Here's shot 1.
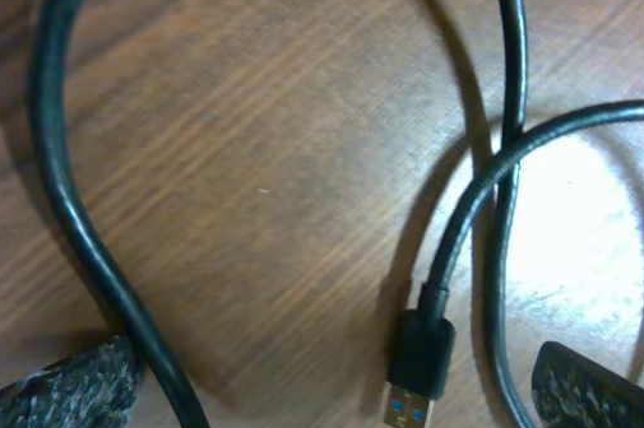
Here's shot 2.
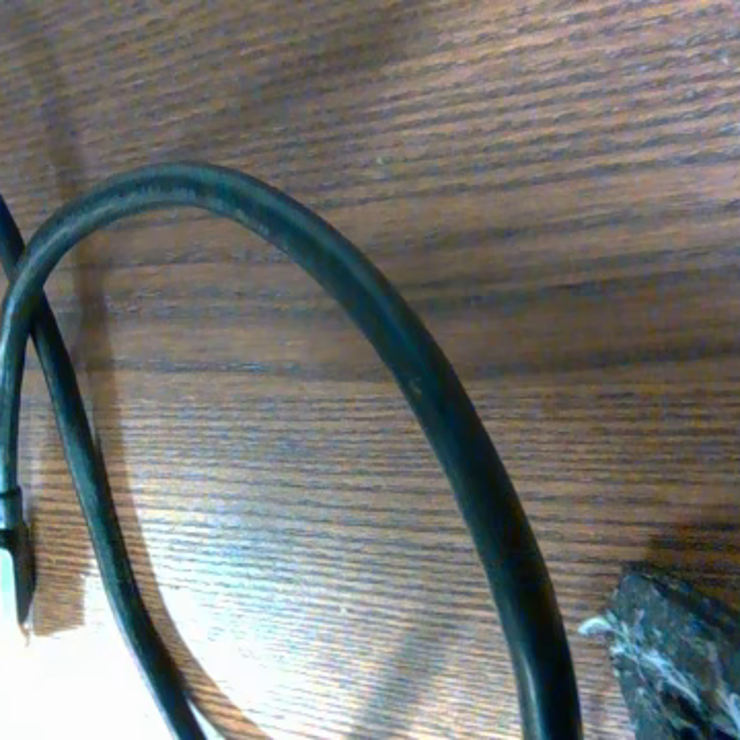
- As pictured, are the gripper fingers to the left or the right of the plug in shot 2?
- Right
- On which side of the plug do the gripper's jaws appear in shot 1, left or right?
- Left
